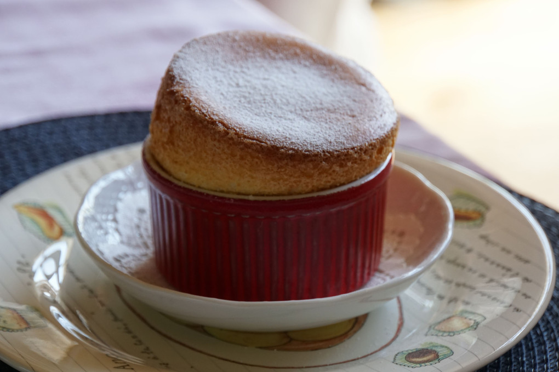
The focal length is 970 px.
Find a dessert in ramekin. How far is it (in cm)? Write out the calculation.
Pixel: (268, 170)
Opposite edges: (258, 33), (274, 299)
Size in pixels = sqrt((274 - 258)^2 + (299 - 33)^2) = 266 px
Actual size ≈ 9.7 cm
Depth = focal length * actual size / size in pixels = 970 * 9.7 / 266 = 35.4 cm
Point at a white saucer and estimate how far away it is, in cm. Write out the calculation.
Pixel: (142, 280)
Opposite edges: (86, 252), (439, 255)
Size in pixels = sqrt((439 - 86)^2 + (255 - 252)^2) = 353 px
Actual size ≈ 14.0 cm
Depth = focal length * actual size / size in pixels = 970 * 14.0 / 353 = 38.5 cm
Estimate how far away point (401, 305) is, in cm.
36.8
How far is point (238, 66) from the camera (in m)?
0.379
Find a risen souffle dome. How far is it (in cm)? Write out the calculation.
Pixel: (269, 116)
Opposite edges: (155, 109), (397, 125)
Size in pixels = sqrt((397 - 155)^2 + (125 - 109)^2) = 243 px
Actual size ≈ 8.8 cm
Depth = focal length * actual size / size in pixels = 970 * 8.8 / 243 = 35.1 cm
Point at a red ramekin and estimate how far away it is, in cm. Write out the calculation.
Pixel: (268, 238)
Opposite edges: (154, 238), (382, 239)
Size in pixels = sqrt((382 - 154)^2 + (239 - 238)^2) = 228 px
Actual size ≈ 8.4 cm
Depth = focal length * actual size / size in pixels = 970 * 8.4 / 228 = 35.7 cm
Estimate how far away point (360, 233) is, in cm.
36.6
